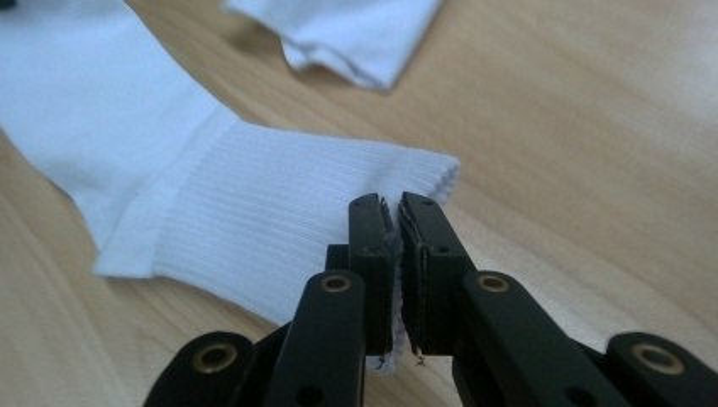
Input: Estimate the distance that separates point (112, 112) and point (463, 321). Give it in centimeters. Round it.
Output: around 21 centimeters
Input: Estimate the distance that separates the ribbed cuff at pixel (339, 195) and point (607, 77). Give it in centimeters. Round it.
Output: around 14 centimeters
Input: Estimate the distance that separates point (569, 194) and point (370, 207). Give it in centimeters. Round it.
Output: around 9 centimeters
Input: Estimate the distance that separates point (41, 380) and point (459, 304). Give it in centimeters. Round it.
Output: around 17 centimeters
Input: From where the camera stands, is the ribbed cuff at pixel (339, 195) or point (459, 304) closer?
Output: point (459, 304)
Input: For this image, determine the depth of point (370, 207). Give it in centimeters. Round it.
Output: around 10 centimeters
